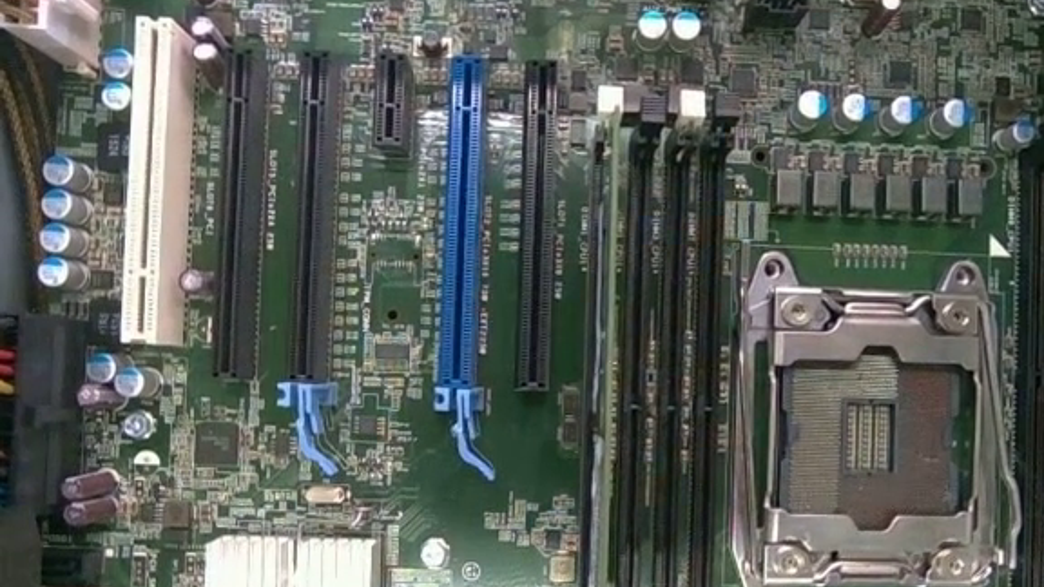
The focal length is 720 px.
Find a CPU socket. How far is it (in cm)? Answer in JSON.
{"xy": [872, 464], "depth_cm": 20.2}
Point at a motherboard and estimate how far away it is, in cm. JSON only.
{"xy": [526, 278], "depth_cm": 20.0}
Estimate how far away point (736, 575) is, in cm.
20.2
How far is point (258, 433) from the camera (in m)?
0.199
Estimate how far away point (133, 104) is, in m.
0.186
